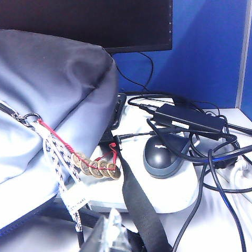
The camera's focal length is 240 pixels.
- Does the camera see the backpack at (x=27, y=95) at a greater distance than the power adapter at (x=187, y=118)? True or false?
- False.
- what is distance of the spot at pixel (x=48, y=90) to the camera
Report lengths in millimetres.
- Somewhere near 330 millimetres.
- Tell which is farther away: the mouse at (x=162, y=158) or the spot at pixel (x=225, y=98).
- the spot at pixel (x=225, y=98)
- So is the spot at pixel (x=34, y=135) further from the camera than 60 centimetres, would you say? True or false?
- False.
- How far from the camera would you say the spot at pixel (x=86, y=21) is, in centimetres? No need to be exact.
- I'd say 51 centimetres.
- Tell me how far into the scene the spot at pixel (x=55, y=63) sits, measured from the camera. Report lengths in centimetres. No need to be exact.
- About 36 centimetres.
